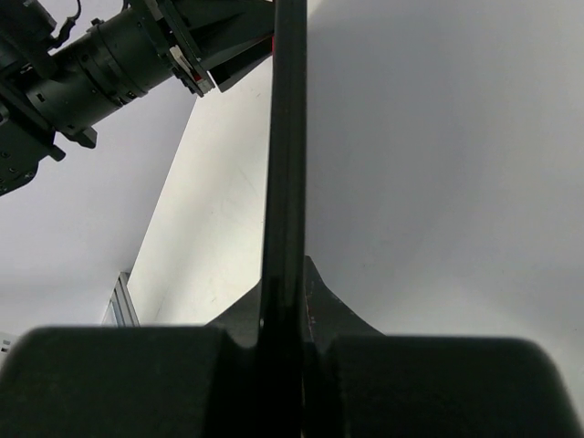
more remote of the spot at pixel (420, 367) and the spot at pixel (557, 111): the spot at pixel (557, 111)
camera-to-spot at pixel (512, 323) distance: 0.200 m
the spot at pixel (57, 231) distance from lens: 0.711 m
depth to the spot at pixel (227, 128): 0.570 m
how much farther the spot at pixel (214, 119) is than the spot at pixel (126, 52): 0.361 m
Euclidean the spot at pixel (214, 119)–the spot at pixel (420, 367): 0.644 m
